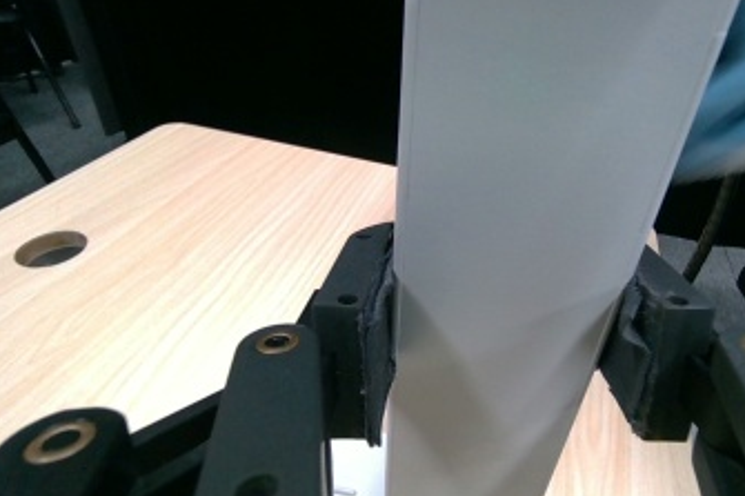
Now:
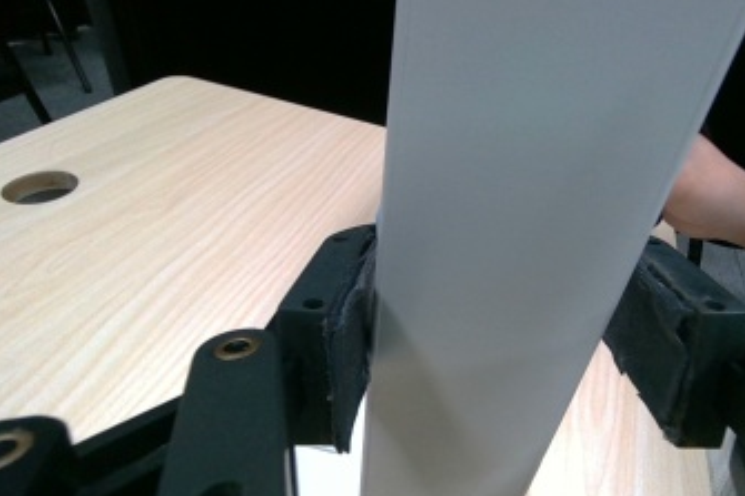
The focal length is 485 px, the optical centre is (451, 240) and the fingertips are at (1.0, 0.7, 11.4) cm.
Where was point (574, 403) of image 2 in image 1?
[574, 427]
